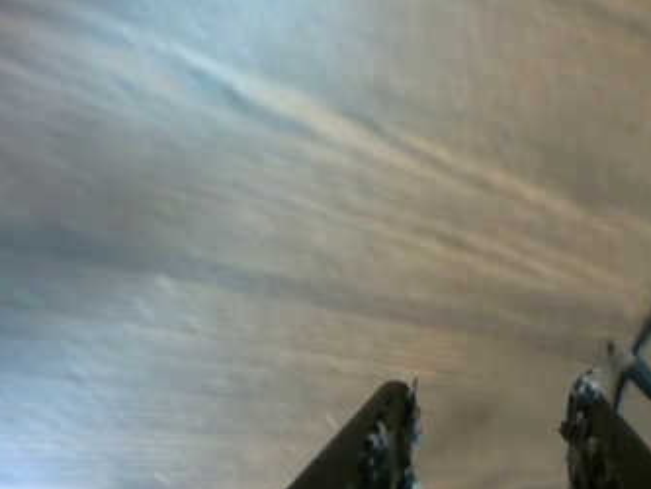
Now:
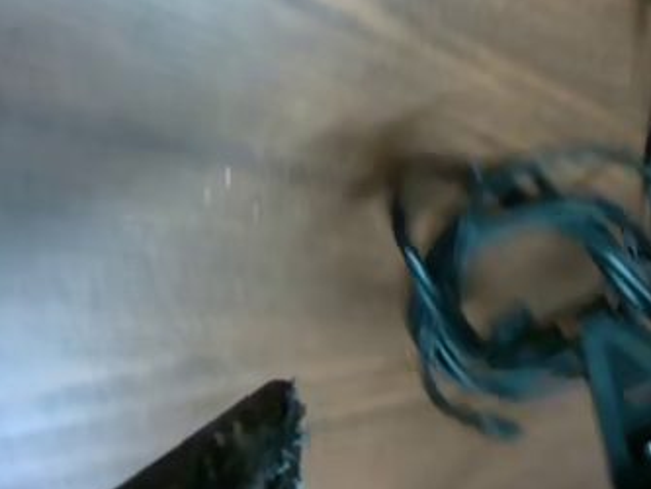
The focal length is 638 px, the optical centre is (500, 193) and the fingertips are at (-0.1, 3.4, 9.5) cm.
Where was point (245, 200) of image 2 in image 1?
[190, 312]
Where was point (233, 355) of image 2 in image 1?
[168, 474]
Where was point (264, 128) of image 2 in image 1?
[203, 235]
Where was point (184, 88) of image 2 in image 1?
[120, 196]
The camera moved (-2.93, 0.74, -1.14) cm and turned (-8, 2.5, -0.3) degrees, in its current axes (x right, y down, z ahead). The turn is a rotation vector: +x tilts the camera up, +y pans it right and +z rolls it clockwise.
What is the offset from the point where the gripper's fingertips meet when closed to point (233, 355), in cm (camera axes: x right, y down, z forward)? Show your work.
In image 1: (168, 474)
Lens distortion: small
Corrected for the turn = (168, 474) rotated by (8, -2.5, 0.3) degrees = (148, 377)
Parallax in x = 148 - 233 = -85 px
Pixels from centre = 148 - 500 = -352 px
Depth = (focal length · move right - pixels from centre · move ahead) / parallax = (638 · (-2.93) - (-352) · (-1.14)) / (-85) = (-1869.34 - 401.28) / (-85) = -2270.62 / (-85) = 26.7 cm
Right of the camera = (x - centre x) · depth / focal length = (233 - 500) · 26.7 / 638 = -11.2 cm
Down from the camera = (y - centre y) · depth / focal length = (355 - 193) · 26.7 / 638 = 6.8 cm
Offset = (right, down, depth) - fingertips = (-11.2, 6.8, 26.7) - (-0.1, 3.4, 9.5) = (-11.1, 3.4, 17.2) cm
Would the fingertips close on that exact spot? no
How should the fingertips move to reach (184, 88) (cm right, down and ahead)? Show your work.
In image 1: (120, 196)
Lens distortion: small
Corrected for the turn = (120, 196) rotated by (8, -2.5, 0.3) degrees = (78, 103)
Parallax in x = 78 - 184 = -106 px
Pixels from centre = 78 - 500 = -422 px
Depth = (focal length · move right - pixels from centre · move ahead) / parallax = (638 · (-2.93) - (-422) · (-1.14)) / (-106) = (-1869.34 - 481.08) / (-106) = -2350.42 / (-106) = 22.2 cm
Right of the camera = (x - centre x) · depth / focal length = (184 - 500) · 22.2 / 638 = -11.0 cm
Down from the camera = (y - centre y) · depth / focal length = (88 - 193) · 22.2 / 638 = -3.7 cm
Offset = (right, down, depth) - fingertips = (-11.0, -3.7, 22.2) - (-0.1, 3.4, 9.5) = (-10.9, -7.1, 12.7) cm
Would the fingertips close on that exact spot? no
